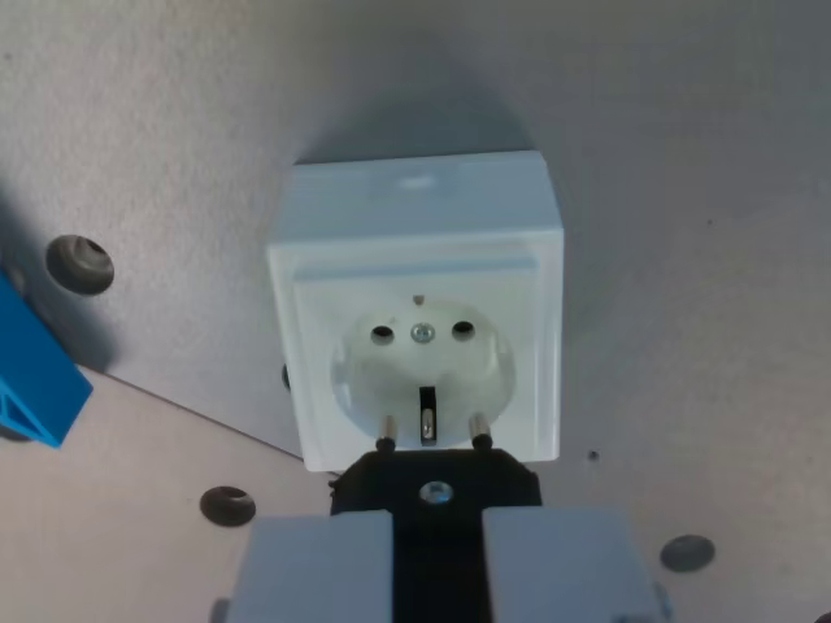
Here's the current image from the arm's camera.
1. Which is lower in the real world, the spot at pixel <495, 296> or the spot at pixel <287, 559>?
The spot at pixel <495, 296>.
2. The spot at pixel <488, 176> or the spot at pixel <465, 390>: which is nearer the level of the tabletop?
The spot at pixel <488, 176>.
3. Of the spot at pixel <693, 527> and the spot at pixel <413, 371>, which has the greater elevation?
The spot at pixel <413, 371>.
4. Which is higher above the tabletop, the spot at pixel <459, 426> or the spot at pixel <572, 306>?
The spot at pixel <459, 426>.
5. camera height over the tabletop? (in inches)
7.4in.
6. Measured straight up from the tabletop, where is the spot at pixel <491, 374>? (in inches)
1.6in.
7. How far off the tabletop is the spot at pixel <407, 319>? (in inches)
1.3in.
